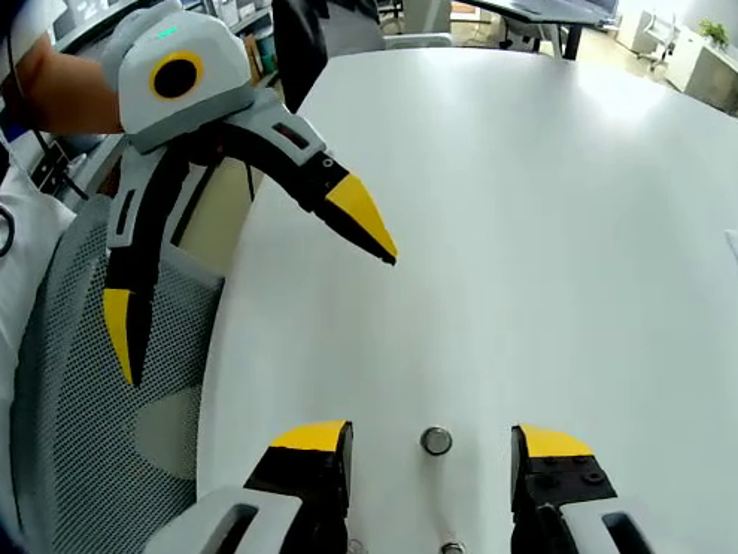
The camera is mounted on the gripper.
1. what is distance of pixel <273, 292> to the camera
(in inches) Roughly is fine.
Its depth is about 10 inches.
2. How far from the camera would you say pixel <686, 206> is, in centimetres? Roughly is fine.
About 22 centimetres.
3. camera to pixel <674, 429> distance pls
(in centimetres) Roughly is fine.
Roughly 13 centimetres from the viewpoint.
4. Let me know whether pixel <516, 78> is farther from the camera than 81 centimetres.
no
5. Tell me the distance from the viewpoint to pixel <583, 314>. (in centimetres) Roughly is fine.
Approximately 20 centimetres.
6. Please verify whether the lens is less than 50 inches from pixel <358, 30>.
yes
